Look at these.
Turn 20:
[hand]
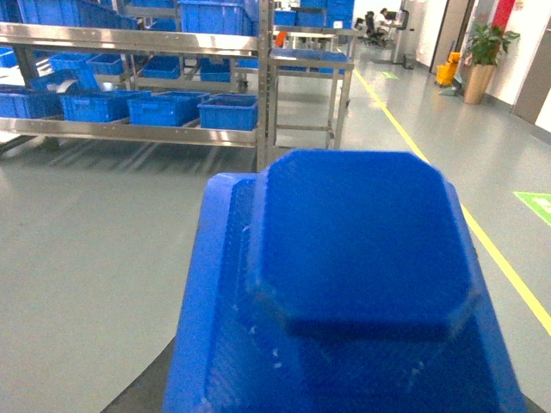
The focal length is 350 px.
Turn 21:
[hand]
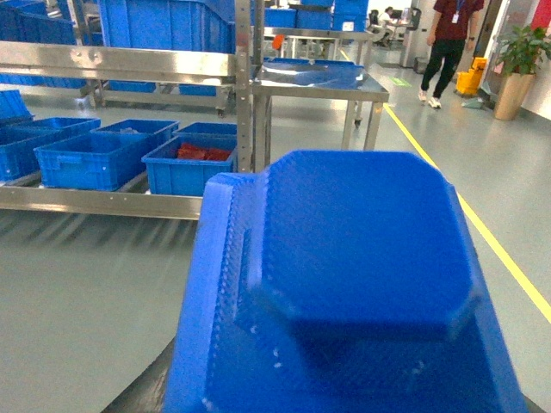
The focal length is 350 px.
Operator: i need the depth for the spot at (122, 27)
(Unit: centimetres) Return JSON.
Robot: {"estimate_cm": 110.5}
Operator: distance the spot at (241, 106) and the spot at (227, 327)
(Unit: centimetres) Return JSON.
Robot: {"estimate_cm": 135.0}
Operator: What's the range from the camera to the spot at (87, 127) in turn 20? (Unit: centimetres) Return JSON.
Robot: {"estimate_cm": 219.6}
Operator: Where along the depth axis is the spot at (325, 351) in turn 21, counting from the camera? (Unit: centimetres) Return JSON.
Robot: {"estimate_cm": 6.0}
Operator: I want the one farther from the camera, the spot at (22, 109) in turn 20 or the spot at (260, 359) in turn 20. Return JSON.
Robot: {"estimate": "spot at (22, 109) in turn 20"}
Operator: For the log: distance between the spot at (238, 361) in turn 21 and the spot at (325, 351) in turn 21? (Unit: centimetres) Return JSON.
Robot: {"estimate_cm": 1.6}
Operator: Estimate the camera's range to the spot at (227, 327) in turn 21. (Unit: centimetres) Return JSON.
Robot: {"estimate_cm": 6.7}
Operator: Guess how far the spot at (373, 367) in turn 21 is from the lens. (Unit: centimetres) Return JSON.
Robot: {"estimate_cm": 6.1}
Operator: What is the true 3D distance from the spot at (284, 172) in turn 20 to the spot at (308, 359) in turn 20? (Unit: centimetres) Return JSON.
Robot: {"estimate_cm": 3.4}
